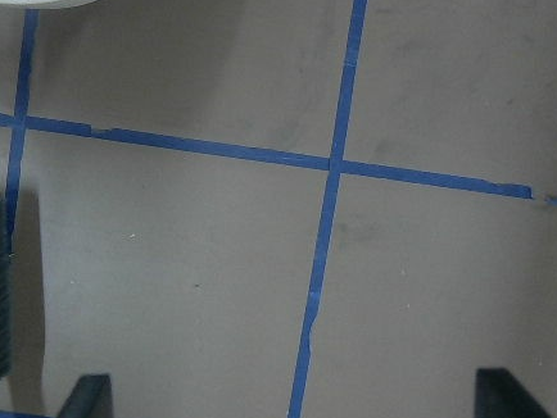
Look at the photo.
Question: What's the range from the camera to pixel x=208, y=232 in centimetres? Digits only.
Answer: 46.2

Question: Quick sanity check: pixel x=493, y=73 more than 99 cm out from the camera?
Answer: No

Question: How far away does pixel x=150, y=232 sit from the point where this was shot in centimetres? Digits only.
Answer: 46.0

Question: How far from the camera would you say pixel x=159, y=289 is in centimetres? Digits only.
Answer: 46.8

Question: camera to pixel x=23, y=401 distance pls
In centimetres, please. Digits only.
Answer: 47.8

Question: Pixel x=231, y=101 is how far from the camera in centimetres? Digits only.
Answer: 44.5

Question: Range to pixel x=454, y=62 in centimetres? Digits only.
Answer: 44.7

